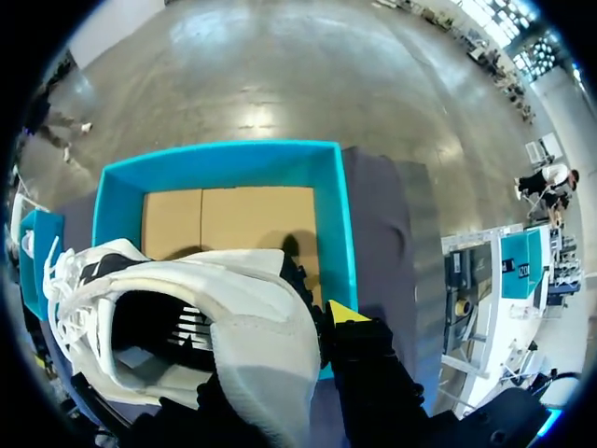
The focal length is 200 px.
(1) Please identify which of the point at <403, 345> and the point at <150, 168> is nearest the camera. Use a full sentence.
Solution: For the point at <403, 345> versus the point at <150, 168>, closer to the camera is the point at <150, 168>.
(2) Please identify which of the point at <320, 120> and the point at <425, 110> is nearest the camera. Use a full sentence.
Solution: For the point at <320, 120> versus the point at <425, 110>, closer to the camera is the point at <320, 120>.
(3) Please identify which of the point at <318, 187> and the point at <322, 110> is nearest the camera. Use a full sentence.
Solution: For the point at <318, 187> versus the point at <322, 110>, closer to the camera is the point at <318, 187>.
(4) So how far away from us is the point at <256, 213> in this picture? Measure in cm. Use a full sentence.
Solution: By my estimate, the point at <256, 213> is 33.4 cm from the camera.
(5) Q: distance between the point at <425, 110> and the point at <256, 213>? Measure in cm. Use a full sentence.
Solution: Measured point to point, the point at <425, 110> and the point at <256, 213> are 238.5 cm apart.
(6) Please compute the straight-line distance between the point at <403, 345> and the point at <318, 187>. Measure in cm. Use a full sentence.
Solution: The segment joining the point at <403, 345> and the point at <318, 187> has a length of 39.6 cm.
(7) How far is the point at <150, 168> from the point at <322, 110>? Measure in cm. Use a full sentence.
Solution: The point at <322, 110> lies at a distance from the point at <150, 168> of about 148.1 cm.
